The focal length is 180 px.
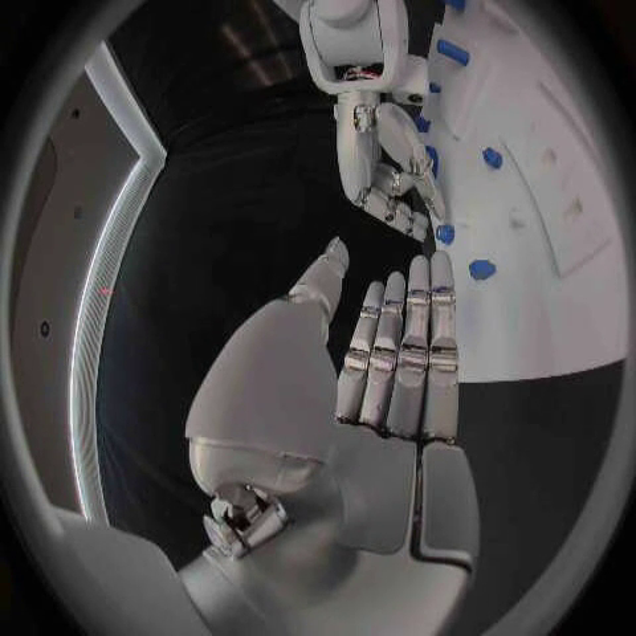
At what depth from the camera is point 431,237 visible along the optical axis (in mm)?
272

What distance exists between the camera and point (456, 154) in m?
0.156

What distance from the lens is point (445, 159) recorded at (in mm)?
182

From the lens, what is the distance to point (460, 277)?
0.179 meters

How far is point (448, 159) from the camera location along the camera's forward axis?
175 mm

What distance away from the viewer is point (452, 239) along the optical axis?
189 millimetres

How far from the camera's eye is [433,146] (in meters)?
0.207
